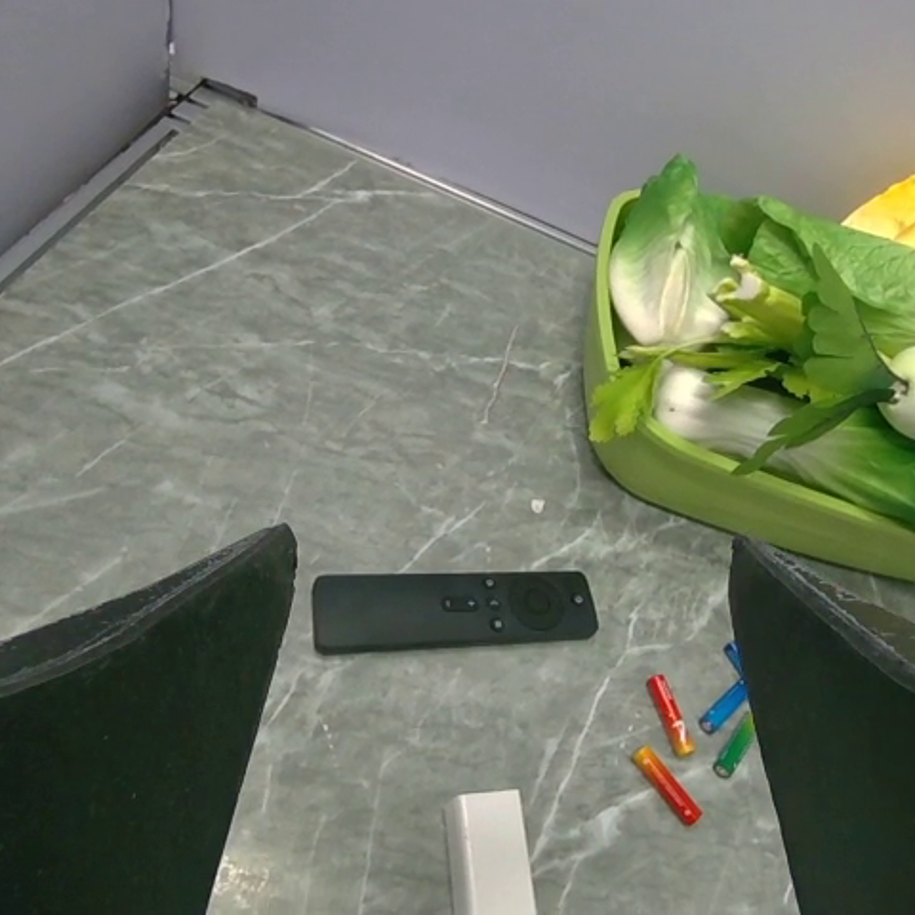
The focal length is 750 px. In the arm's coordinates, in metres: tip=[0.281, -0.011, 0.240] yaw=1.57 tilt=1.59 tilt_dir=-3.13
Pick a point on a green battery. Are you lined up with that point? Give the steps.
Green battery: pixel (736, 748)
Where the gripper would land if it went straight down: (321, 834)
Error right in the picture ≈ 0.207 m
Error up in the picture ≈ 0.064 m
Picture right, in the arm's axes = (cos(yaw), sin(yaw)) = (cos(1.57), sin(1.57)) = (0.001, 1.000)
Picture up, in the arm's axes = (-sin(yaw), cos(yaw)) = (-1.000, 0.001)
Move = error right × picture right + error up × picture up = 0.207 × (0.001, 1.000) + 0.064 × (-1.000, 0.001) = (-0.064, 0.207) m
Target = tip + move = (0.281, -0.011) + (-0.064, 0.207) = (0.217, 0.196) m
Length of the move = √((-0.064)² + 0.207²) = 0.217 m
Lined up (within 0.02 m)? 0.217 ≥ 0.02, so no
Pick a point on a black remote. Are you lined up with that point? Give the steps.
Black remote: pixel (481, 609)
Where the gripper would land if it went straight down: (321, 834)
Error right in the picture ≈ 0.057 m
Error up in the picture ≈ 0.114 m
Picture right, in the arm's axes = (cos(yaw), sin(yaw)) = (cos(1.57), sin(1.57)) = (0.001, 1.000)
Picture up, in the arm's axes = (-sin(yaw), cos(yaw)) = (-1.000, 0.001)
Move = error right × picture right + error up × picture up = 0.057 × (0.001, 1.000) + 0.114 × (-1.000, 0.001) = (-0.114, 0.057) m
Target = tip + move = (0.281, -0.011) + (-0.114, 0.057) = (0.167, 0.046) m
Length of the move = √((-0.114)² + 0.057²) = 0.127 m
Lined up (within 0.02 m)? 0.127 ≥ 0.02, so no
